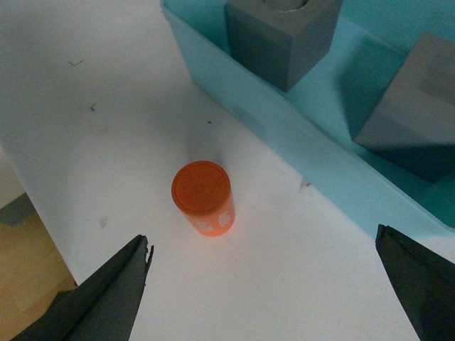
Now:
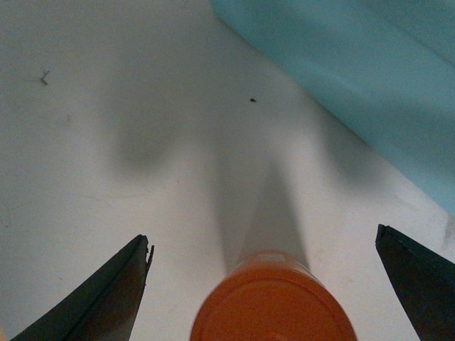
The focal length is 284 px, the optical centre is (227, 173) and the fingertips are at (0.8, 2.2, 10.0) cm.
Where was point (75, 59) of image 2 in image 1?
[111, 98]
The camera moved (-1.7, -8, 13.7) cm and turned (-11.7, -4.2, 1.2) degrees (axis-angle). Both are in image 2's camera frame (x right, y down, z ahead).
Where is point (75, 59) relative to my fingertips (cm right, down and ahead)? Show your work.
In image 1: (111, 98)
Lens distortion: small
Without the rotation = (111, 98) rotated by (11.7, 4.2, -1.2) degrees = (125, 37)
Parallax in x = 125 - 75 = 50 px
Pixels from centre = 125 - 227 = -102 px
Depth = (focal length * move right - pixels from centre * move ahead) / parallax = (284 * (-1.7) - (-102) * 13.7) / 50 = (-482.8 - (-1397.4)) / 50 = 914.6 / 50 = 18.3 cm
Right of the camera: about -9.9 cm
Down from the camera: about -7.5 cm
Offset = (right, down, depth) - fingertips = (-9.9, -7.5, 18.3) - (0.8, 2.2, 10.0) = (-10.7, -9.7, 8.3) cm
Between the fingers? no
